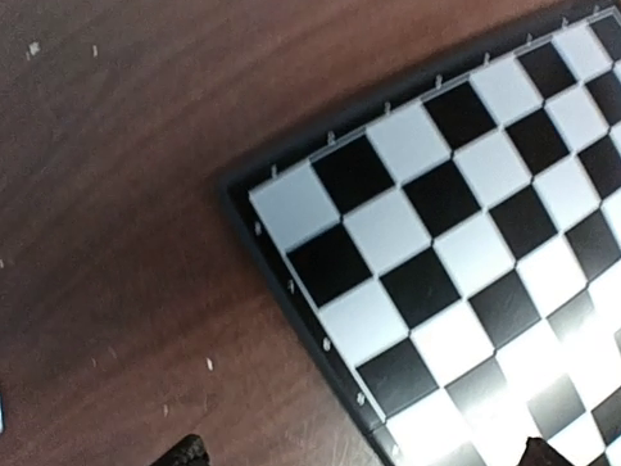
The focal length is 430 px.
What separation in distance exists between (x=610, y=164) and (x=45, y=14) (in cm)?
37.3

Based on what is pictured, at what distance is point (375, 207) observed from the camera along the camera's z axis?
202mm

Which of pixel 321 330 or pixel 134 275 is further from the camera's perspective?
pixel 134 275

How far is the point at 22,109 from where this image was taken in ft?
0.77

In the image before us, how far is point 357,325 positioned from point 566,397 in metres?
0.12

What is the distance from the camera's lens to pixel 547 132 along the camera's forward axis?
0.20 metres

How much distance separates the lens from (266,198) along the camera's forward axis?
0.20 metres

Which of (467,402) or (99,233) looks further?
(99,233)

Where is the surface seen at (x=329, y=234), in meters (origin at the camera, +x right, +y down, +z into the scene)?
(0.009, 0.001, 0.202)

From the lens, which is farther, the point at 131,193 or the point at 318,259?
the point at 131,193

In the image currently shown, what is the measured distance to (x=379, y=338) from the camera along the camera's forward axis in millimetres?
198

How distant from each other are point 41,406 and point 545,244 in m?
0.31

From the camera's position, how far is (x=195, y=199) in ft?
0.73

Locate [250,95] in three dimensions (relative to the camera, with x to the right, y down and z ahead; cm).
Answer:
(-3.3, -7.4, 22.6)

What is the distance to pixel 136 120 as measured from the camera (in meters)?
0.23

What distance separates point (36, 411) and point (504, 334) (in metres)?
0.28

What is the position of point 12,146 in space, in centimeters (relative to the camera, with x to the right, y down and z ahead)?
(-19.5, -5.5, 23.4)

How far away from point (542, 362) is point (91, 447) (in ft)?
0.85

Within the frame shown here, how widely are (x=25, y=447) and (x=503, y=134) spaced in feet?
1.13

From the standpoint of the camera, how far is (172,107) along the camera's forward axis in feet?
0.75

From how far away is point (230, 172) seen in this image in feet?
0.68
